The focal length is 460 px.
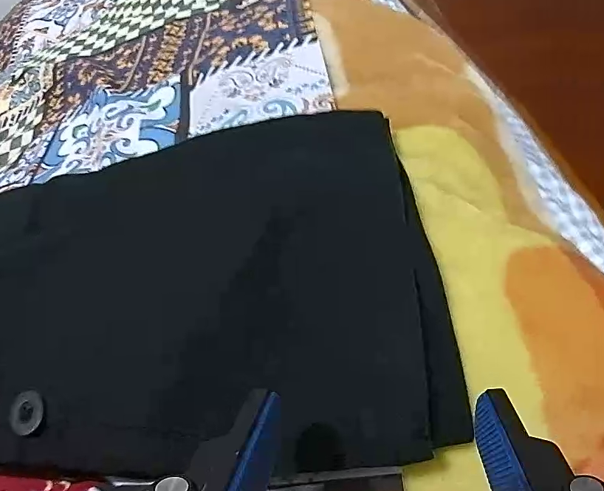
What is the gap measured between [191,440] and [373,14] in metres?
0.305

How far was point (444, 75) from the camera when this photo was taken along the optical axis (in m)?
0.275

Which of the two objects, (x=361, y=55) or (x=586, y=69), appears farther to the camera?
(x=586, y=69)

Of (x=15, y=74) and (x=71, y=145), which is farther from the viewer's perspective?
(x=15, y=74)

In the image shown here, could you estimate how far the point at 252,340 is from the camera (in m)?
0.161

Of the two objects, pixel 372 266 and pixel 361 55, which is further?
pixel 361 55

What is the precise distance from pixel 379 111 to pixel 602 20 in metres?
1.318

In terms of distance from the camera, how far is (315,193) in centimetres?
19.9

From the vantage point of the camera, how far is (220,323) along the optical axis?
0.168m

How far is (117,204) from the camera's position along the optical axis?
225 millimetres

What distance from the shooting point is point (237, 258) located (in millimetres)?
184

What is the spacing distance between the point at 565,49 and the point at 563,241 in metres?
1.115

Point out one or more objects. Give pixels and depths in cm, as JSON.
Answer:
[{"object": "orange-yellow blanket", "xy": [536, 259], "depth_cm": 17.8}]

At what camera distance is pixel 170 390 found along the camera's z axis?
15.5cm

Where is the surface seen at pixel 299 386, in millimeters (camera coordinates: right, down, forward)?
(-2, 47, 148)

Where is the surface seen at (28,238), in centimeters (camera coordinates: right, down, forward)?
(-15.5, -0.8, 22.6)

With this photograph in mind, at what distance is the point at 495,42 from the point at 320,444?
1.247 m

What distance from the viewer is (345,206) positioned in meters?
0.192
